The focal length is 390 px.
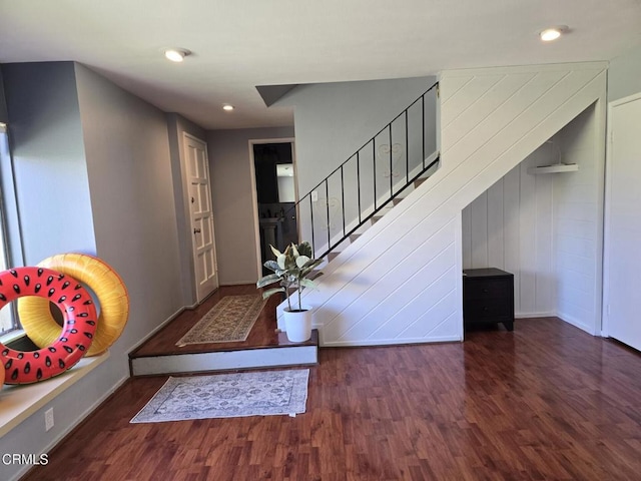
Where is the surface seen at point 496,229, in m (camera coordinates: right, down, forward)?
(1.90, -0.11, 4.22)

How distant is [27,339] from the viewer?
269cm

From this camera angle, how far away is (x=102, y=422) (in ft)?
8.71

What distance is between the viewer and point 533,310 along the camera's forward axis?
14.2 feet

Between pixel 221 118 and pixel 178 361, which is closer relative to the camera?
pixel 178 361

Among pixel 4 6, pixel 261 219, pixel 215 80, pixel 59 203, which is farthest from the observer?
pixel 261 219

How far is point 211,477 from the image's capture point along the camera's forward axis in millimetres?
2053

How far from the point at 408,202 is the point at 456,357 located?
1.42m

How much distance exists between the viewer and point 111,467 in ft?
7.16

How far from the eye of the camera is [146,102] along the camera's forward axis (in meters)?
3.97

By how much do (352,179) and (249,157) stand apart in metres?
1.99

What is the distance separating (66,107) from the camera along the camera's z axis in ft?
9.20

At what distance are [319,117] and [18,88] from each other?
2.78 meters

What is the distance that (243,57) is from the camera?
2.86 metres

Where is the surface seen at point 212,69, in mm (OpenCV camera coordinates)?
(-849, -1347, 3078)

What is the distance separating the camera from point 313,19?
2305 mm

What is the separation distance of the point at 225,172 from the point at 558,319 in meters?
4.72

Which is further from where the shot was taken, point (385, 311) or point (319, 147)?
point (319, 147)

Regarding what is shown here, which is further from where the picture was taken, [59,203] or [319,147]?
[319,147]

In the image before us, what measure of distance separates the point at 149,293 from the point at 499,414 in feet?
10.4

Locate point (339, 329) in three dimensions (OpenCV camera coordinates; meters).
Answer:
(0.18, 0.85, 3.73)

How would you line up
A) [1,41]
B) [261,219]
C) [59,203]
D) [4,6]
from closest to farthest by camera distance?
[4,6] < [1,41] < [59,203] < [261,219]

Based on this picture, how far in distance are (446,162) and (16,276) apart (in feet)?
10.9
